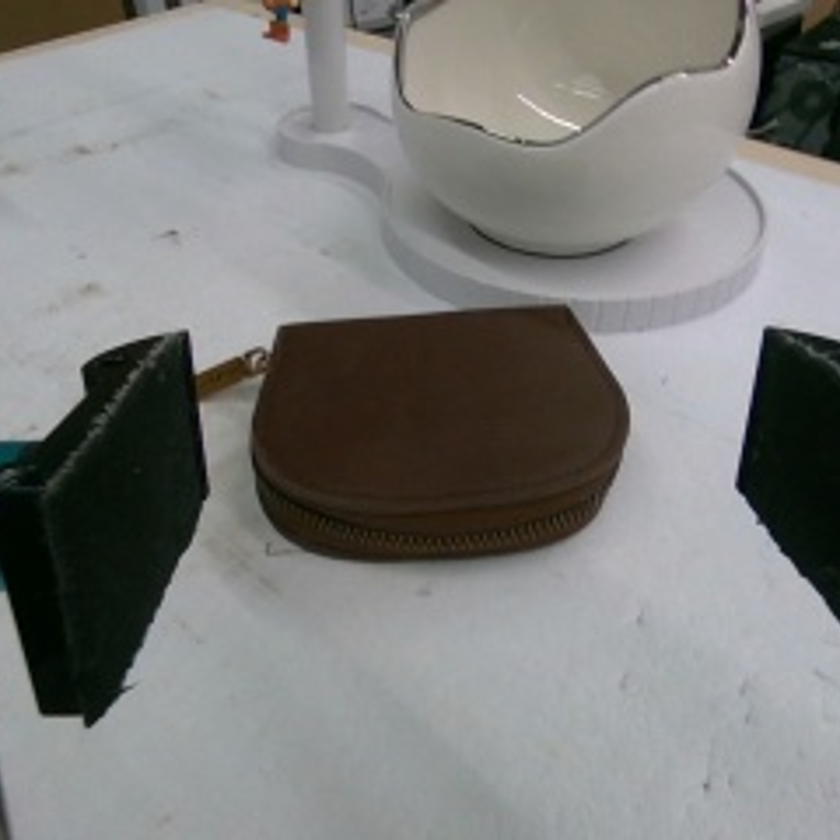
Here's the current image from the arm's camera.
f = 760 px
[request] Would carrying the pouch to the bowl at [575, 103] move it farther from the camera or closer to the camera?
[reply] farther
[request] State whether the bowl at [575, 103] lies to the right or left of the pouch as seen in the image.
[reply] right
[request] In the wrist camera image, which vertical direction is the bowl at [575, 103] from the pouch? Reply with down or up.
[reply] up
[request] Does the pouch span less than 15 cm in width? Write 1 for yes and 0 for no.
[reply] 1
